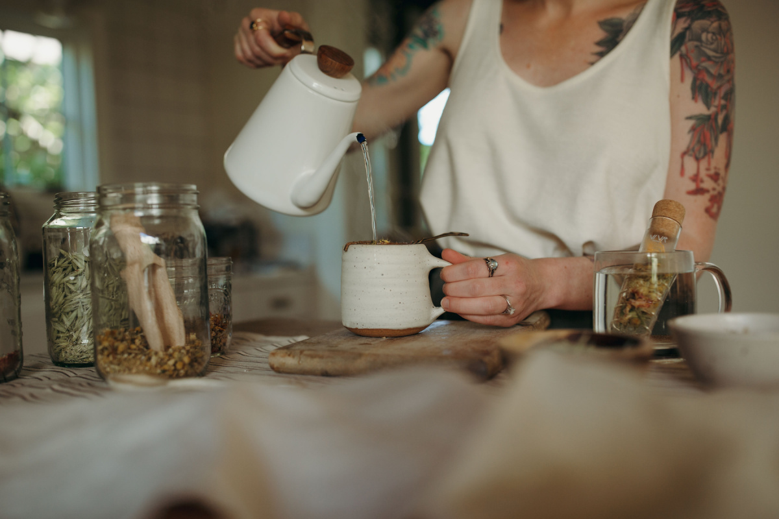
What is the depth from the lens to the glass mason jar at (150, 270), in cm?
53.5
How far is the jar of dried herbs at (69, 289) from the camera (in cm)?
63.2
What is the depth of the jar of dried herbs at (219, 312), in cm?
71.4
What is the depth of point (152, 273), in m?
0.53
